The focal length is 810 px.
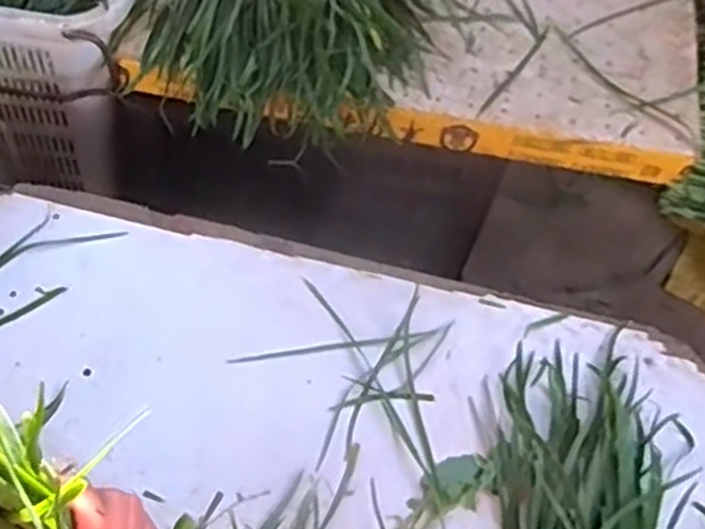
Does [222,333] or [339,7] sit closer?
[222,333]

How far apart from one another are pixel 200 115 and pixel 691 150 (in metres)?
0.50

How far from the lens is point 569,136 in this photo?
91.0 cm

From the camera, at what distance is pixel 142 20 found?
3.047 ft

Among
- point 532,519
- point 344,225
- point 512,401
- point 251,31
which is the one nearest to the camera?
point 532,519

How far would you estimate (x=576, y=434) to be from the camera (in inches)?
27.29

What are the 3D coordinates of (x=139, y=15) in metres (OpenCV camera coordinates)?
(-0.249, -0.288, 0.928)

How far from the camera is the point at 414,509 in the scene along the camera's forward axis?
64.8 centimetres

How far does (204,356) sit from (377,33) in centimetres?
41.4

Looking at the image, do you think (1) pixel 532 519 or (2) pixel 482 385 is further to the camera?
(2) pixel 482 385

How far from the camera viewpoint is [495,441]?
27.24 inches

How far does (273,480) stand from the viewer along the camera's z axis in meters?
0.65

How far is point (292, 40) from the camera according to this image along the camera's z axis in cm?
89.5

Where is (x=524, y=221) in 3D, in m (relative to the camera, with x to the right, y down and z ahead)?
(0.234, -0.058, 1.228)

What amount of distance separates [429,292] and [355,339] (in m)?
0.09

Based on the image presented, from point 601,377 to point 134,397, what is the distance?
40.1 centimetres

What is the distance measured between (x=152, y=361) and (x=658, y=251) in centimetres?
76.7

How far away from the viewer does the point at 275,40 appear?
89.3cm

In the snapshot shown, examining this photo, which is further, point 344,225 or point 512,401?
point 344,225

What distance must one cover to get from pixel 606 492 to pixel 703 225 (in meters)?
0.65

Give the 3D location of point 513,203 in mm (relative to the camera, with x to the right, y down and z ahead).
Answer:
(220, -85, 1230)

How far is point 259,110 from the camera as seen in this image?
0.89 m

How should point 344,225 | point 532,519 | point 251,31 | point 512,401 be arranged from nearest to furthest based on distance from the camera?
point 532,519 → point 512,401 → point 251,31 → point 344,225
